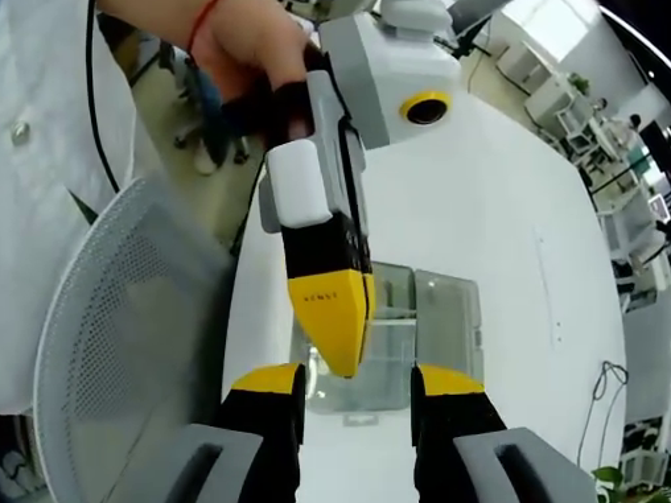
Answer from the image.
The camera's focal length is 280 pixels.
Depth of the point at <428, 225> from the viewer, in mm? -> 409
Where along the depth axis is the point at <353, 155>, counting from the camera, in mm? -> 156
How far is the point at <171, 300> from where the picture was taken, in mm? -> 219
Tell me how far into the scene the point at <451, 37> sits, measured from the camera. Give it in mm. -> 576
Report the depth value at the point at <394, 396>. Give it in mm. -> 275
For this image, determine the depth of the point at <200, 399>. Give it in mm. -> 236
